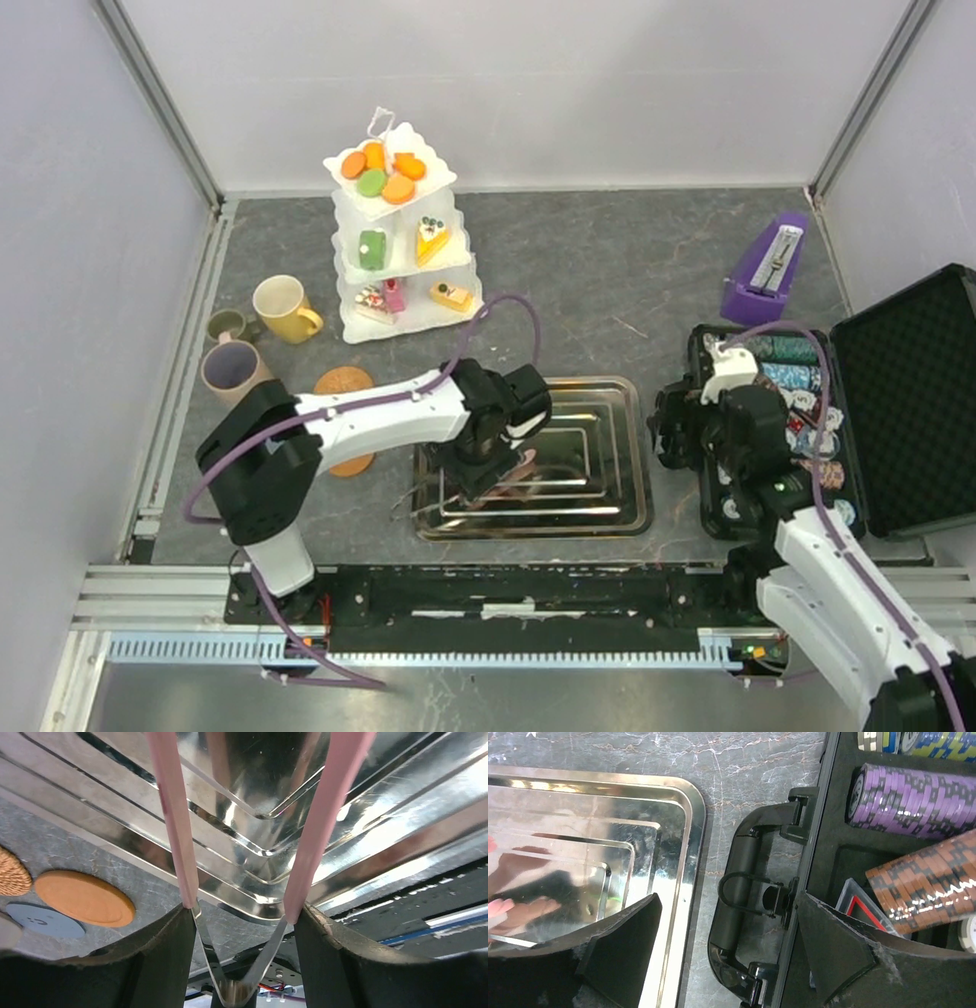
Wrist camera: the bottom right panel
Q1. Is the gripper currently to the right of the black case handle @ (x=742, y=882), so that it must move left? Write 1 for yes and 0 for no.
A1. 0

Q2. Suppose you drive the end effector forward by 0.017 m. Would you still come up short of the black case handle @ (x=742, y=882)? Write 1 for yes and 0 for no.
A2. 1

